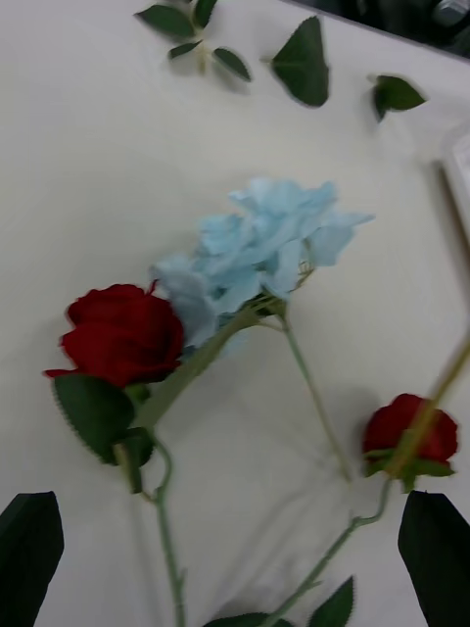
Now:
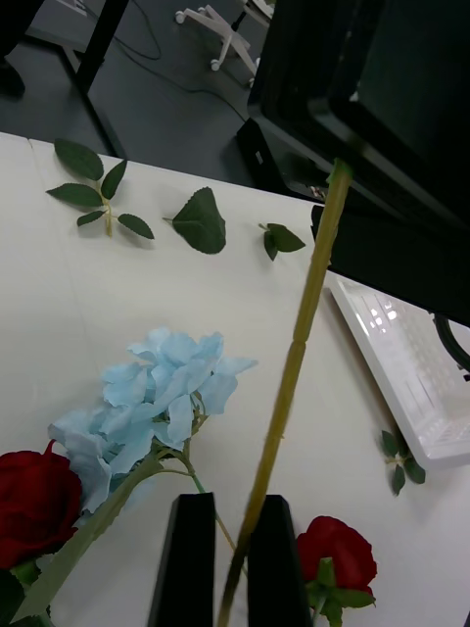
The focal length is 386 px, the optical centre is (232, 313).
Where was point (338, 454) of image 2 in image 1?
[426, 340]
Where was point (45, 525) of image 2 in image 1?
[152, 354]
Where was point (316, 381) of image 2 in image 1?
[413, 264]
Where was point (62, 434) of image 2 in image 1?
[163, 275]
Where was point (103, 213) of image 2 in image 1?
[195, 45]
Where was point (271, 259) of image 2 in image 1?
[377, 120]
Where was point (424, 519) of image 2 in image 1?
out of view
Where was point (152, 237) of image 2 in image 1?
[249, 80]
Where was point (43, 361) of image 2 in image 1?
[139, 206]
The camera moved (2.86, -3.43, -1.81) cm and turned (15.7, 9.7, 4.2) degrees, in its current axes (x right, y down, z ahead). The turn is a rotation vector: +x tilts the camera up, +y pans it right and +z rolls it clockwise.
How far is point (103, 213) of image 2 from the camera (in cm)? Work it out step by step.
Match in image 1: (195, 45)
Lens distortion: too large to triangulate
Depth ~ 42.5 cm
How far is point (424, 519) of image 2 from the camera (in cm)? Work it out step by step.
Match in image 1: out of view, so can't triangulate
Depth ~ 56.8 cm
